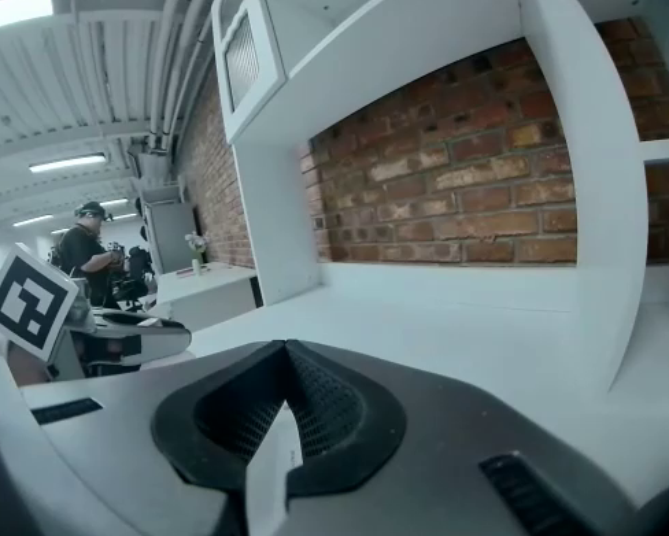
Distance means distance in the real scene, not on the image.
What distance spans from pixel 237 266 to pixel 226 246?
0.30 metres

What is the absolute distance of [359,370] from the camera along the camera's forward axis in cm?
8.4

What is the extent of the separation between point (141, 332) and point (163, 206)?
95.02 inches

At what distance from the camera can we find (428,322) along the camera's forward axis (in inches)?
16.03

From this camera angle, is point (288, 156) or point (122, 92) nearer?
point (288, 156)

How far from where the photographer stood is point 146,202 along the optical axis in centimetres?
184.2

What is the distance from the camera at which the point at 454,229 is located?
48.1 cm

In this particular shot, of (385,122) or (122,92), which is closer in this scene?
(385,122)

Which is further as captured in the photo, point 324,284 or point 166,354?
point 324,284

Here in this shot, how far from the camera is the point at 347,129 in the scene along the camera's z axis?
56.4 cm

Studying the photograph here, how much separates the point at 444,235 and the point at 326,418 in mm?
523

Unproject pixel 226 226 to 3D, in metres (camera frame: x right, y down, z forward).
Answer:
(-0.855, -0.318, 1.477)

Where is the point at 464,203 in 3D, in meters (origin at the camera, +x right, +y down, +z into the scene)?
(0.308, -0.140, 0.446)

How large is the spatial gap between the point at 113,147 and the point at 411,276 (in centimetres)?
411.5

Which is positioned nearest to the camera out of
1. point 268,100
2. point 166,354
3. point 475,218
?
point 166,354

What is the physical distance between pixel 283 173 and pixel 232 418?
656 mm

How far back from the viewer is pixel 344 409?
0.07 m

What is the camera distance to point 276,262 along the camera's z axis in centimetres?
61.3

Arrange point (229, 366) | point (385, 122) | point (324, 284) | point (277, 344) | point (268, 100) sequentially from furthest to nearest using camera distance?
point (324, 284) → point (385, 122) → point (268, 100) → point (277, 344) → point (229, 366)

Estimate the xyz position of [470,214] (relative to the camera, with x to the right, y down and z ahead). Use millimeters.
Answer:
(321, -113, 444)

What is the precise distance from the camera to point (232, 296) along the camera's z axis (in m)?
1.06

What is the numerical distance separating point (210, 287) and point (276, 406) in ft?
3.55

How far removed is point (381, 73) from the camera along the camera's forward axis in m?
0.31
